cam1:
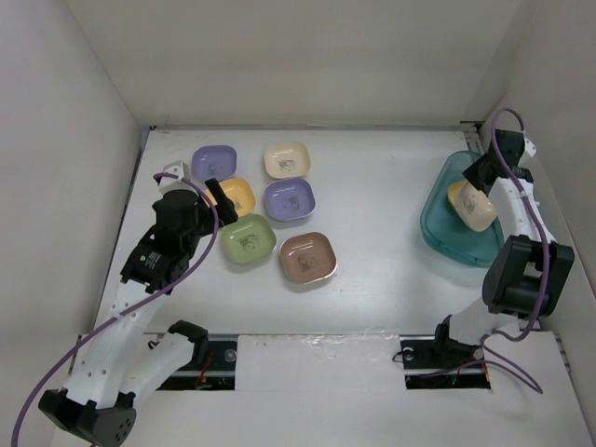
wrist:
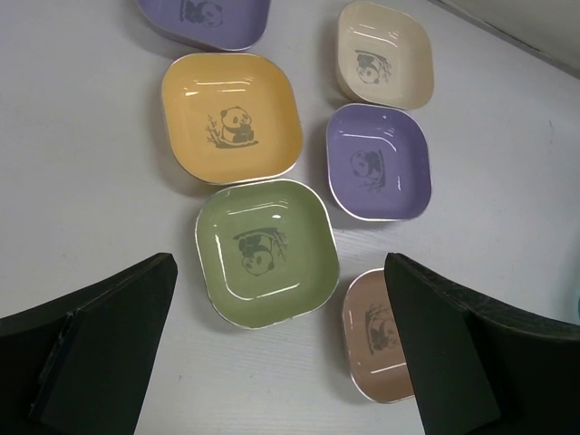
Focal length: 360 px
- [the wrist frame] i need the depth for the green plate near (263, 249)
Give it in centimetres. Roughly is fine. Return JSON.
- {"result_cm": 39}
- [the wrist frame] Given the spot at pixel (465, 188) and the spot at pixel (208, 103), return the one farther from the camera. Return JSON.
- {"result": "spot at pixel (465, 188)"}
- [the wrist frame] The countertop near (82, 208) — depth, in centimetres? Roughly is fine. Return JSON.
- {"result_cm": 34}
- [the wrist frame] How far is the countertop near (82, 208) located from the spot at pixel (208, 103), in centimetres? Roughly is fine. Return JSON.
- {"result_cm": 17}
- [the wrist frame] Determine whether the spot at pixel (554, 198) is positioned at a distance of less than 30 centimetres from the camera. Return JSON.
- {"result": false}
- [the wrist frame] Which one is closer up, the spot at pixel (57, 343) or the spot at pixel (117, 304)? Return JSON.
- {"result": "spot at pixel (57, 343)"}
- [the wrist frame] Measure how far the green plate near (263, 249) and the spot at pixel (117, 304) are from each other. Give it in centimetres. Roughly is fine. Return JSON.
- {"result_cm": 29}
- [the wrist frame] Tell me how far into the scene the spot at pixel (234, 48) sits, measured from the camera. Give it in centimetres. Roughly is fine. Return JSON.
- {"result_cm": 40}
